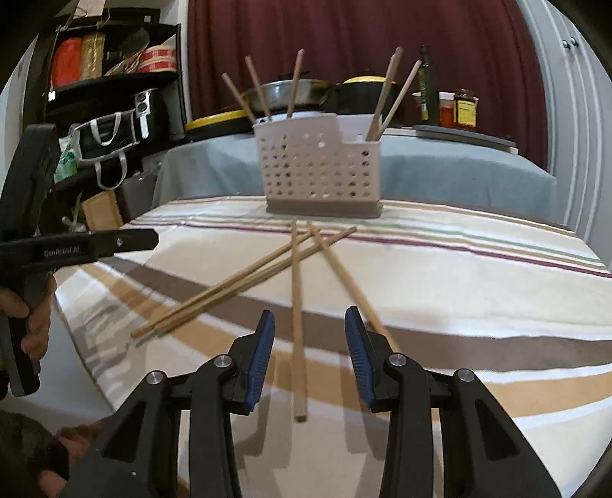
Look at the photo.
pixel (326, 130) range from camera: 269 millimetres.
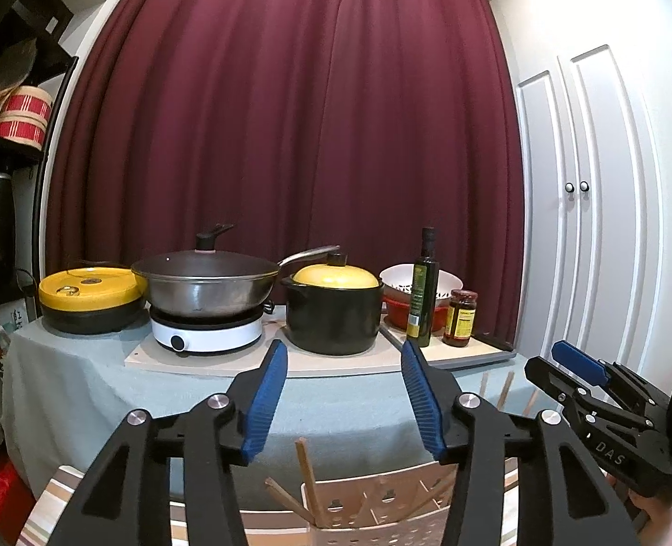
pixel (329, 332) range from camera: 568 millimetres.
